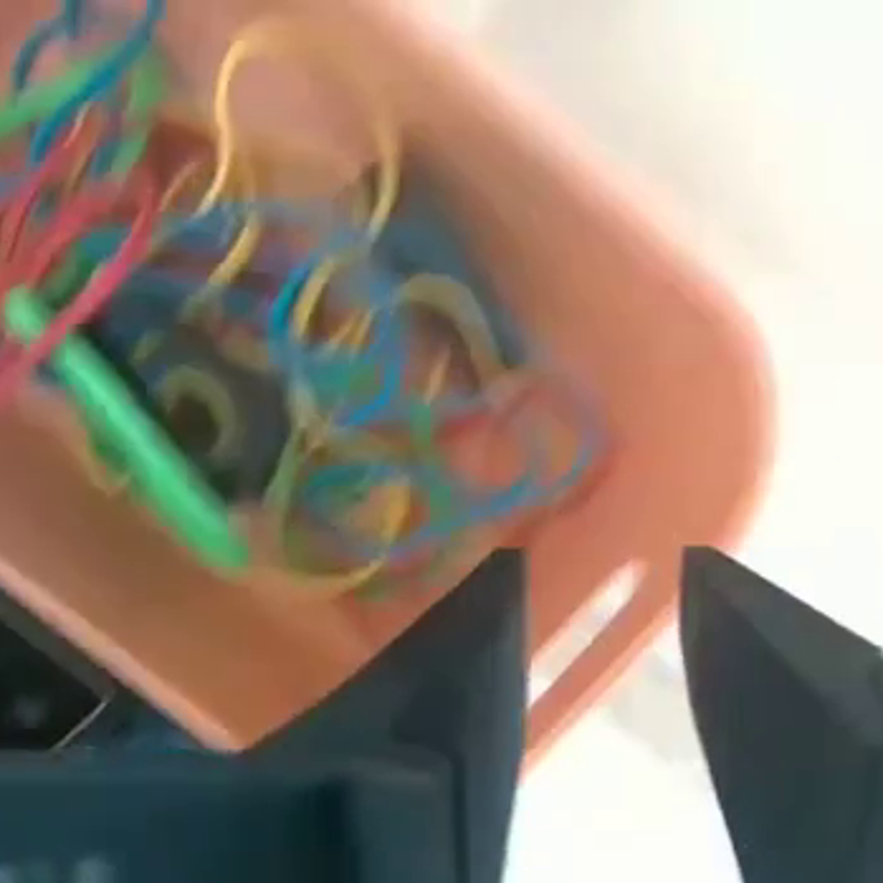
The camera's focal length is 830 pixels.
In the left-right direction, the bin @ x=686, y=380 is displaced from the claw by 2.6 cm right.
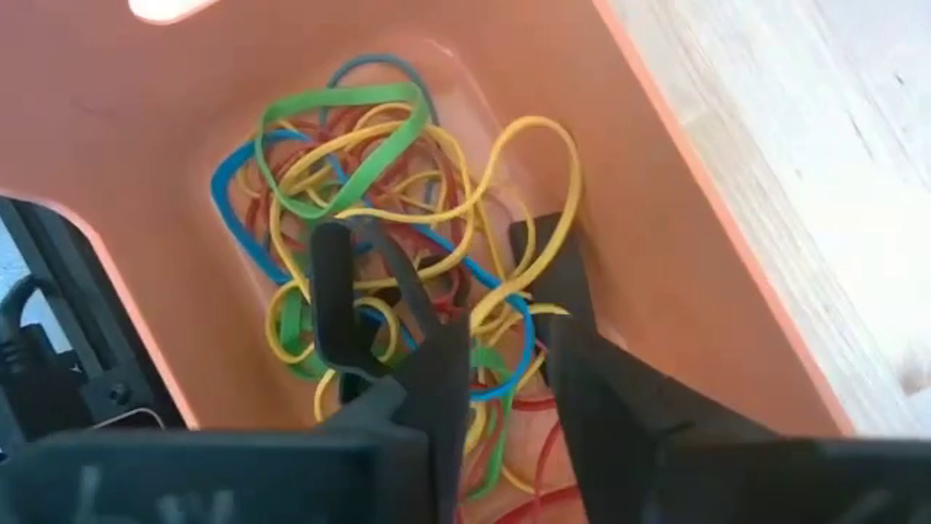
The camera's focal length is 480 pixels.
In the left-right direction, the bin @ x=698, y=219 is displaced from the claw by 4.2 cm right.
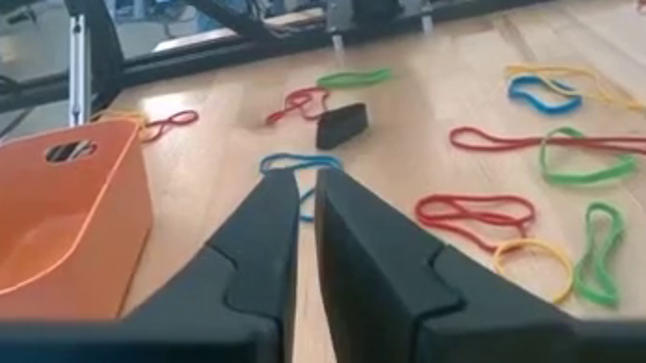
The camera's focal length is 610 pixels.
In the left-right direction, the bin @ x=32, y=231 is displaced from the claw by 18.8 cm left.
